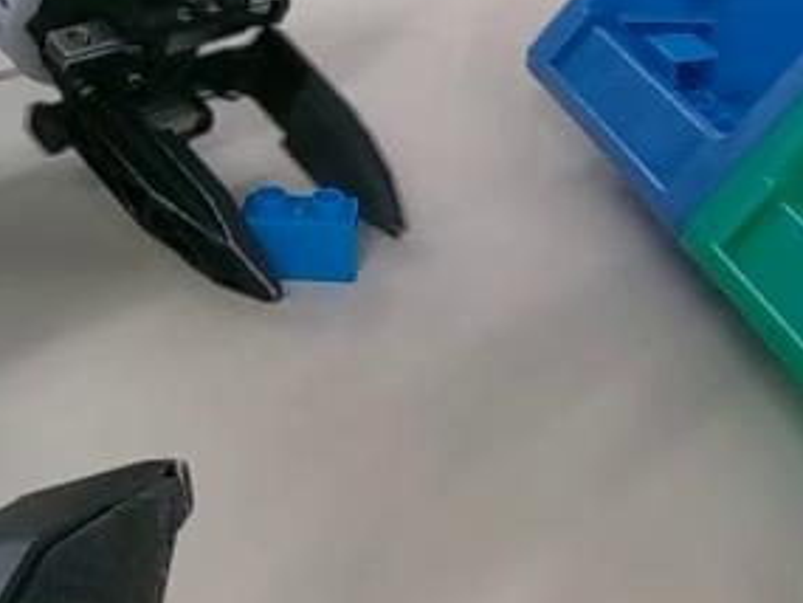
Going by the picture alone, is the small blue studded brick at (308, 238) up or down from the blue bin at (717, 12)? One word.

down

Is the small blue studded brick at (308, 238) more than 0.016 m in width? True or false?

true

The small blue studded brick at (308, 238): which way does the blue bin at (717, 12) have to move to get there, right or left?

left

